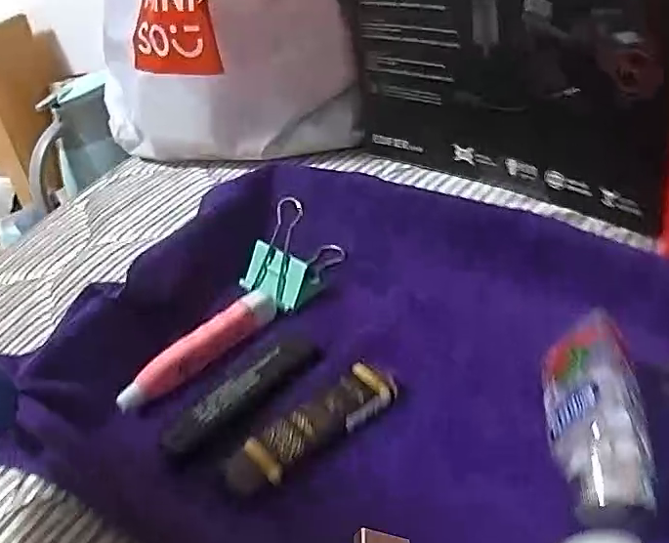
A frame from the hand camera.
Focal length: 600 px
Operator: Estimate the distance between the camera and point (532, 80). A rough figure will do. Say it as you would aloud.
Robot: three hundred twenty-one millimetres
Operator: Estimate the distance that separates point (318, 126) and point (346, 259). A rough figure will do. Say it as you would aloud.
Robot: one hundred forty-four millimetres
Operator: Are the camera and point (318, 126) separated by more than 200 millimetres? Reply YES or NO.
Robot: YES
Operator: Quick one: point (518, 296) or point (664, 296), which is farther out from the camera?
Robot: point (518, 296)
Operator: In this picture, how far from the camera is point (409, 436)? A rough figure will do. Say it as you would aloud.
Robot: two hundred twenty-nine millimetres
Operator: Report the point-to-point distance between point (664, 296) and point (409, 436). A rough figure will do. Say it as you would aloud.
Robot: one hundred thirty-three millimetres
Operator: Which sits closer to the camera, point (346, 259) or point (667, 387), in this frame?
Robot: point (667, 387)
Operator: What is the Euclidean distance between point (667, 387) and point (532, 80)? A rough figure will do. Say it as you would aloud.
Robot: one hundred eighty-seven millimetres
